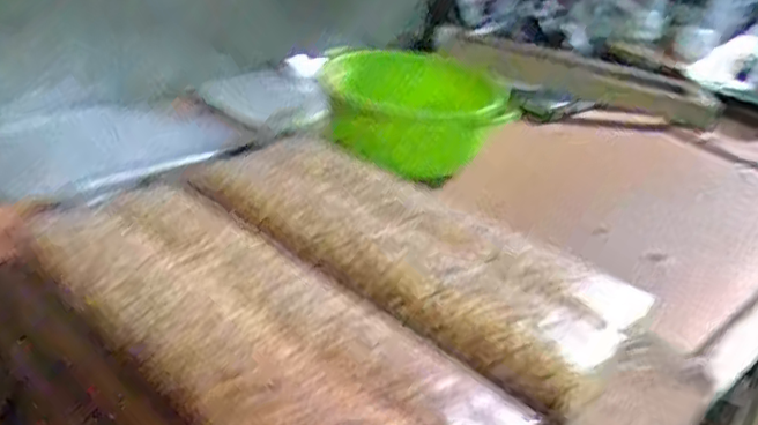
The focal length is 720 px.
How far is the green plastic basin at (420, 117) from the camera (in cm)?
84.6
